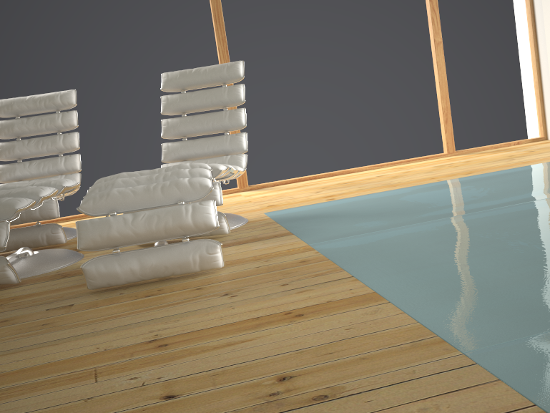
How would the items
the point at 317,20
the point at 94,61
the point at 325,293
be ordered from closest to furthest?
1. the point at 325,293
2. the point at 94,61
3. the point at 317,20

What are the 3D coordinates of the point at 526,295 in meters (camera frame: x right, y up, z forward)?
(0.73, -0.26, 1.84)

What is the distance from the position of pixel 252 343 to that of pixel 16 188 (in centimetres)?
195

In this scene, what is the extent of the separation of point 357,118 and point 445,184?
58.6 inches

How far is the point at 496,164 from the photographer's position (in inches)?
183

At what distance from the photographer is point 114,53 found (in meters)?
4.89

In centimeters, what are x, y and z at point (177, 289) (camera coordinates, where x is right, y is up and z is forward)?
(-38, -32, 250)

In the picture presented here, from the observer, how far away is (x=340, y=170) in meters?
5.39

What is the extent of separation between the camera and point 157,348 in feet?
6.17

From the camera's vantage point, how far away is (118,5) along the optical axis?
15.9 ft

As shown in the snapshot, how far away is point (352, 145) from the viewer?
5380 mm

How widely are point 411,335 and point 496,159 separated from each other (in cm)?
354

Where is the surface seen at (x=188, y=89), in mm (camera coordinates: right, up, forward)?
(-562, 762, 4095)

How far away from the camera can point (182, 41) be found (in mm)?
4986

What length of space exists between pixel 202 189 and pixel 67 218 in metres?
2.61

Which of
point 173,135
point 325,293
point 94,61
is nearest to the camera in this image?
point 325,293

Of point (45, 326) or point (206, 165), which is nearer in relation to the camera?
point (45, 326)

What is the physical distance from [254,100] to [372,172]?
1.14 m

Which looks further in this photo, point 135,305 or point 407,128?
point 407,128

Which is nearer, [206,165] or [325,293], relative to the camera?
[325,293]

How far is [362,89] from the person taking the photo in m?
5.34

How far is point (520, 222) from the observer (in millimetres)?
2725

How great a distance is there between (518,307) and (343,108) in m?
3.74
